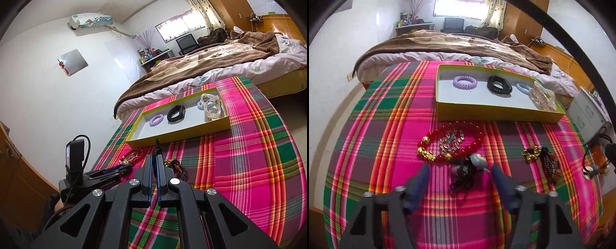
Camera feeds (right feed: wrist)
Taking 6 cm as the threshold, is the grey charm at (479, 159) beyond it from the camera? yes
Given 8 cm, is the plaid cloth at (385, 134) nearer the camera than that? no
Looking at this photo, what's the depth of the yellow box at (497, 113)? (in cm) 16.8 cm
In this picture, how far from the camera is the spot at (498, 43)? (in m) 1.411 m
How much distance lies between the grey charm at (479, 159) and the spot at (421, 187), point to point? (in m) 0.062 m
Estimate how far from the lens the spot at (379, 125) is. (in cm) 15.1 cm
